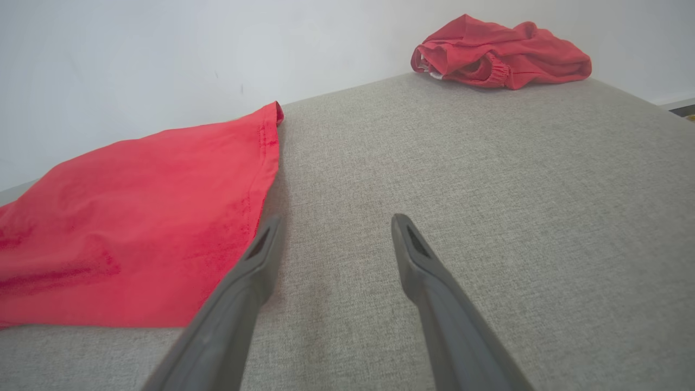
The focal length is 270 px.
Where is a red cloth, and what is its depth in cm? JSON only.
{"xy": [484, 55], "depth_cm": 26.8}
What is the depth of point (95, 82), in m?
0.475
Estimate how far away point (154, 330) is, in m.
0.152
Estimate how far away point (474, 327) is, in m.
0.065
